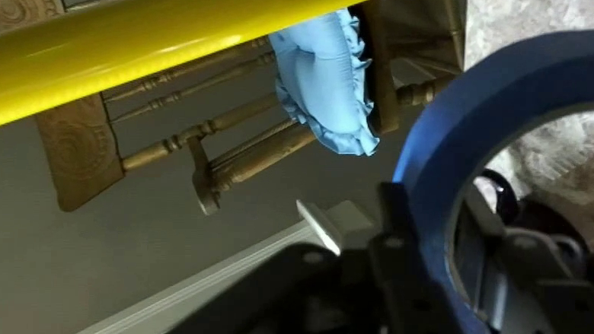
Between the surface at 12,182 and the surface at 103,38, the one that comes first in depth is the surface at 103,38.
The surface at 334,23 appears at a camera distance of 31 in.
The distance separating the surface at 16,202 and the surface at 103,38 is roughly 43 in.
